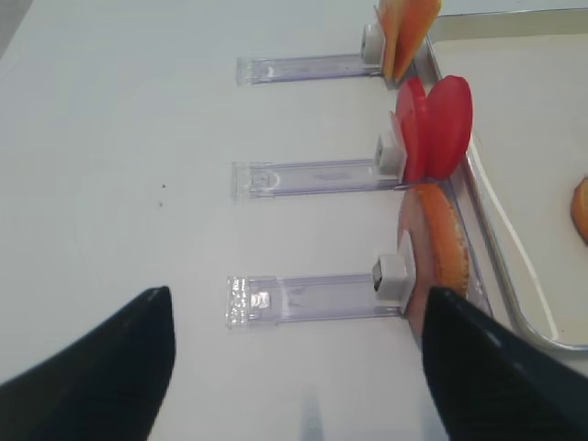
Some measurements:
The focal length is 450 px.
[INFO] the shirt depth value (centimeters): no shirt in this image
